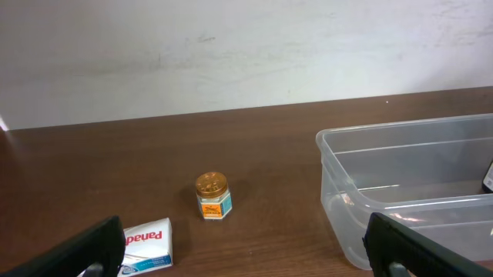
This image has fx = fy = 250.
so is the jar left of the tool tip or what

yes

Guess how far the jar is from the lens. In metres, please. No need to be exact.

0.30

Project the fingertip-to-container at (404, 168) vector onto the approach axis: how long is it, in metres? No need to be exact.

0.20

Find the left/right offset of the container at (404, 168) relative to the tips of the gripper. In metres, please. No need to be exact.

right: 0.21

